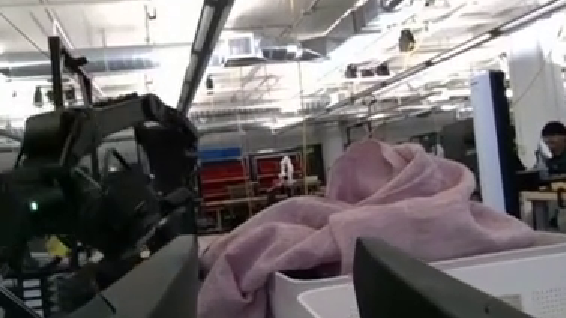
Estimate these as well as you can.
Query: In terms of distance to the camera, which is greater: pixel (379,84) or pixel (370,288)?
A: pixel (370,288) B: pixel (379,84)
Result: B
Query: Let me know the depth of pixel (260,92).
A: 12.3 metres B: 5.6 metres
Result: B
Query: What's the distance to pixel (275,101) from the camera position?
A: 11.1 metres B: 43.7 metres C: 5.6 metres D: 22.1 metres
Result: C
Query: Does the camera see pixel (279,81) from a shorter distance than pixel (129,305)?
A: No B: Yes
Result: A
